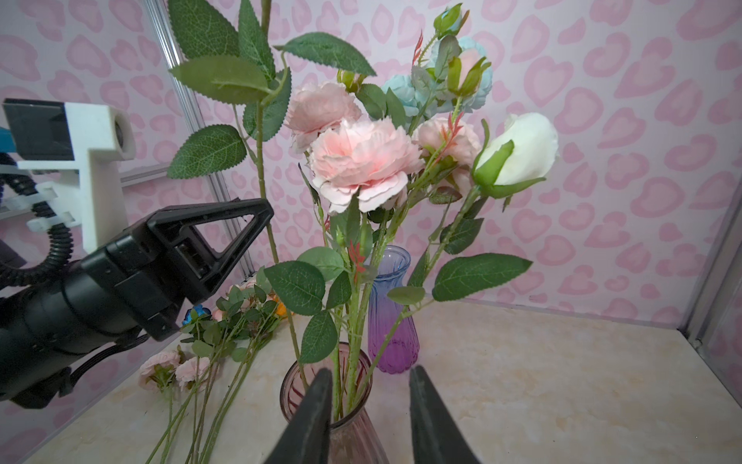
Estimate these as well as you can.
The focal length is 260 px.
Would the pink rose at (364, 157) need a longer hook than the vase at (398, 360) to pull it in to the camera? No.
If the vase and the pink rose at (364, 157) were slid sideways until both sat on one line of sight from the camera, which would be hidden behind the other, the pink rose at (364, 157) or the vase? The vase.
Would at least one of these be false in the camera view: 'the vase is right of the gripper', 'the gripper is left of the vase'? No.
Relative to the gripper in the camera image, which side does the vase leave unoccupied, right or left? Left.
